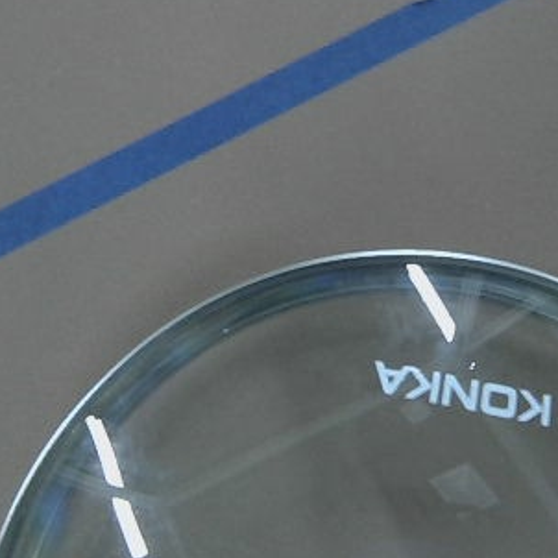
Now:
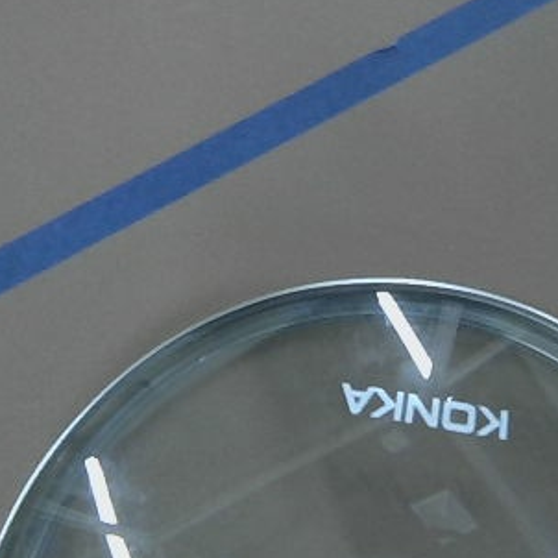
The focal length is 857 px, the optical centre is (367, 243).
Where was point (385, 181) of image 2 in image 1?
[420, 137]
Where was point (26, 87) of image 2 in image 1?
[55, 33]
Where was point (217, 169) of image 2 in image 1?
[249, 120]
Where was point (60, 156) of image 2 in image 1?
[89, 104]
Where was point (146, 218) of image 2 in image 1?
[177, 170]
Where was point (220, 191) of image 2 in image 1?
[252, 143]
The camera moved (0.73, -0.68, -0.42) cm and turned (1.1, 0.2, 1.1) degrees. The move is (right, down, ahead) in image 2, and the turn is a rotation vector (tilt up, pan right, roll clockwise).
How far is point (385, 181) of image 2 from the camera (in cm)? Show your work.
In image 1: (420, 137)
Lens distortion: small
Corrected for the turn = (420, 137) rotated by (-1.1, -0.2, -1.1) degrees = (415, 153)
Shift in x = 415 - 385 = 30 px
Pixels from centre = 415 - 367 = 48 px
Depth = (focal length × move right - pixels from centre × move ahead) / shift = (857 × 0.73 - 48 × (-0.42)) / 30 = (625.61 - (-20.16)) / 30 = 645.77 / 30 = 21.5 cm
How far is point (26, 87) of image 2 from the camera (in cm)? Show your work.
In image 1: (55, 33)
Lens distortion: small
Corrected for the turn = (55, 33) rotated by (-1.1, -0.2, -1.1) degrees = (49, 56)
Shift in y = 56 - 87 = -31 px
Pixels from centre = 56 - 243 = -187 px
Depth = (focal length × move down - pixels from centre × move ahead) / shift = (857 × (-0.68) - (-187) × (-0.42)) / (-31) = (-582.76 - 78.54) / (-31) = -661.3 / (-31) = 21.3 cm
